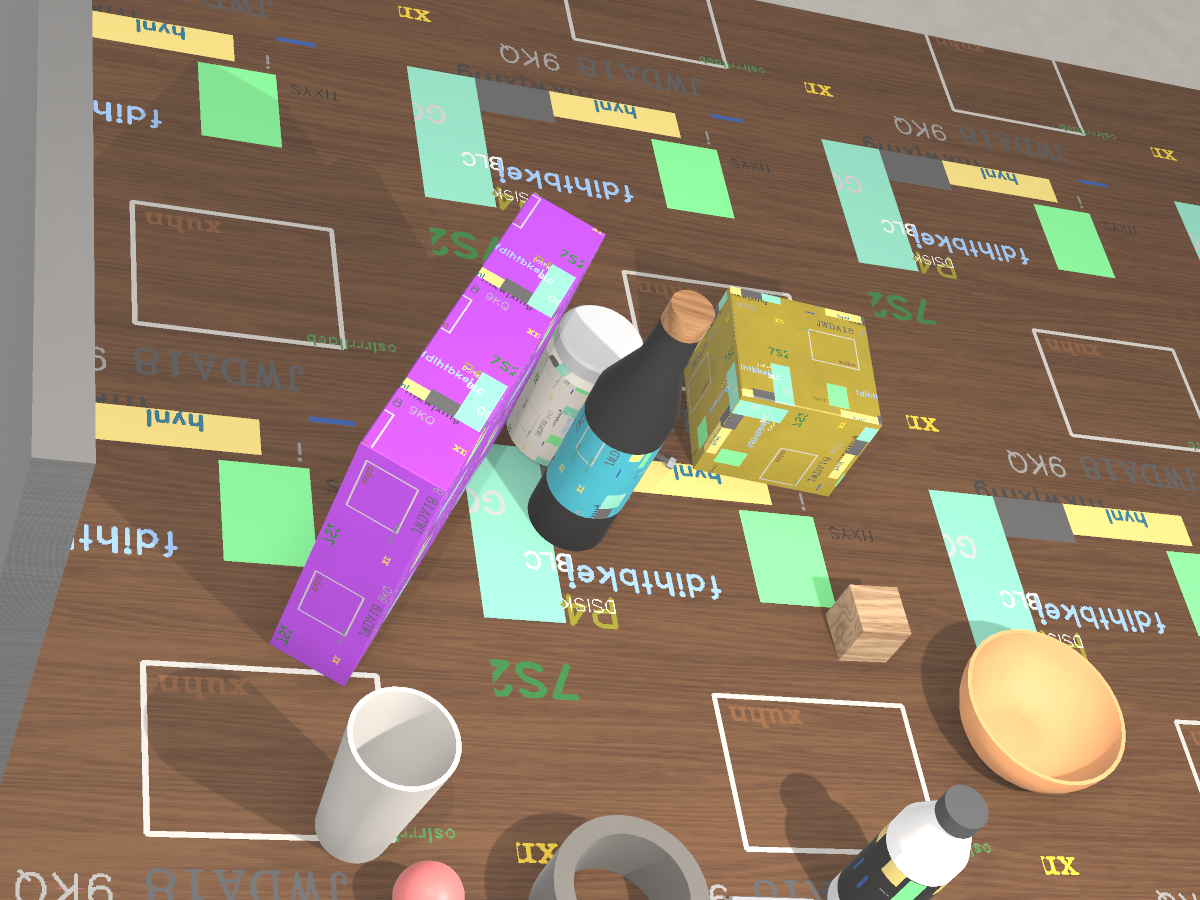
what is distance of the cup at (396, 753) to the camera
Tell me briefly. 1.20 metres or so.
distance from camera to the spot at (1192, 391)? Tell me briefly. Somewhere near 1.79 metres.
Estimate depth: the jar at (568, 377). Tell me briefly. Looks like 1.39 metres.
